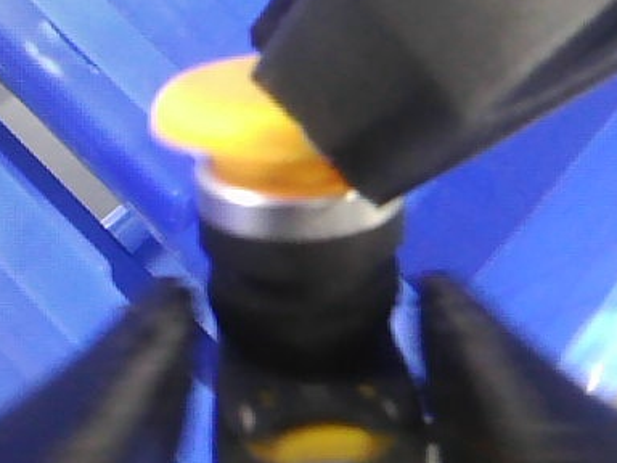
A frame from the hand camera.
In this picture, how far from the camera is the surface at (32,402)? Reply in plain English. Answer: Roughly 9.4 cm from the viewpoint.
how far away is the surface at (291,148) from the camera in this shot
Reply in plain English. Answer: Its depth is about 10.2 cm.
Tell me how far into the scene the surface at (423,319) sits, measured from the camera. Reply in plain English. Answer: About 11.4 cm.
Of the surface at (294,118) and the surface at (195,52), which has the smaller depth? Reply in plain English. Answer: Going with the surface at (294,118).
